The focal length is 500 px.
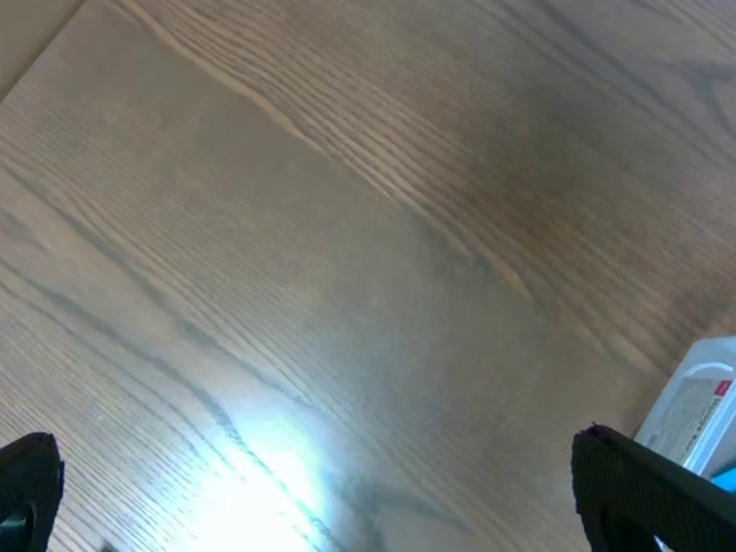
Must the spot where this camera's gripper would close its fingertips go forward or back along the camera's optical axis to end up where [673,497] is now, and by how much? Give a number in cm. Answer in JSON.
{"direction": "back", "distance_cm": 2.2}

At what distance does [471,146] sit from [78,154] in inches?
14.40

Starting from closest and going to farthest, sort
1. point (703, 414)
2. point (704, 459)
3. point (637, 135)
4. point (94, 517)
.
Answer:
1. point (704, 459)
2. point (703, 414)
3. point (94, 517)
4. point (637, 135)

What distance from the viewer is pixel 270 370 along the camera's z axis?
425mm

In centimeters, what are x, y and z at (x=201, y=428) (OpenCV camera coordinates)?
(-14.4, 13.1, 41.8)

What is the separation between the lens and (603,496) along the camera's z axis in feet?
0.294

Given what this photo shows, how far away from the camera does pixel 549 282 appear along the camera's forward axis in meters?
0.435

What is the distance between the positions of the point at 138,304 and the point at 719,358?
18.48 inches

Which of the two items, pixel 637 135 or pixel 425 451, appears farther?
pixel 637 135

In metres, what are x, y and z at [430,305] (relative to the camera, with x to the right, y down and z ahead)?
(0.052, 0.026, 0.432)

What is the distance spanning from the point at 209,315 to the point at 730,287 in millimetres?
443

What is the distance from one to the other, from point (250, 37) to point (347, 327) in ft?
0.953

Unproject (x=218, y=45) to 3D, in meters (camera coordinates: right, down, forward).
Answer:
(-0.144, -0.221, 0.466)

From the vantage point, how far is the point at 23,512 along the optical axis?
0.078 metres

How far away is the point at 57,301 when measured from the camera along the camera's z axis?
0.433m

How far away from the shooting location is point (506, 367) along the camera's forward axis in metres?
0.425

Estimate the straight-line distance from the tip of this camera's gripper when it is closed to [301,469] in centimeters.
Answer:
34.7

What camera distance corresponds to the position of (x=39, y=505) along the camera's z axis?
0.082 meters

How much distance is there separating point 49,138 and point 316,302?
0.304 meters

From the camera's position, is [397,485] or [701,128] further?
[701,128]

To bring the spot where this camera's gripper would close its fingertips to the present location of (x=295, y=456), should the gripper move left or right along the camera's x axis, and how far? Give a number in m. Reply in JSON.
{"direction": "left", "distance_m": 0.054}

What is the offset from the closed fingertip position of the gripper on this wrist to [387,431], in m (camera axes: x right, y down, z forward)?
(0.023, 0.096, 0.323)

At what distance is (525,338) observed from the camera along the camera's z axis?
429 millimetres

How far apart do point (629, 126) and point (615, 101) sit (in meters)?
0.025

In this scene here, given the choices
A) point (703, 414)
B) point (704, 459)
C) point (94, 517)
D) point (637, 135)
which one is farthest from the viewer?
point (637, 135)

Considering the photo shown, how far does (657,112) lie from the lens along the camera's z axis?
0.456m
